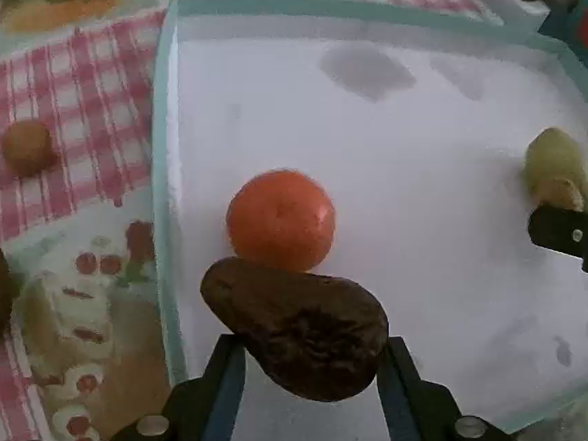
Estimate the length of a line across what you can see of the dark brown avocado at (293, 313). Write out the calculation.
Actual size ≈ 3.1 cm
Edge pixels: (279, 385), (302, 272)
Size in pixels = √((302 − 279)² + (385 − 272)²) = 115 px
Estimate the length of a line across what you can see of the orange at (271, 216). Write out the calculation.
Actual size ≈ 3.9 cm
Edge pixels: (228, 207), (335, 230)
Size in pixels = √((335 − 228)² + (230 − 207)²) = 109 px
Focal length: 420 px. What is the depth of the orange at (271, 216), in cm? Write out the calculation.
Depth = focal length × actual size ÷ size in pixels = 420 × 3.9 ÷ 109 = 15.0 cm
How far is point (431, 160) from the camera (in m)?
0.211
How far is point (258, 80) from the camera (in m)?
0.213
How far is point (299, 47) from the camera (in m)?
0.232
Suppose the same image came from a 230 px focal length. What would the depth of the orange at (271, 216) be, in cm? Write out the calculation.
Depth = focal length × actual size ÷ size in pixels = 230 × 3.9 ÷ 109 = 8.2 cm
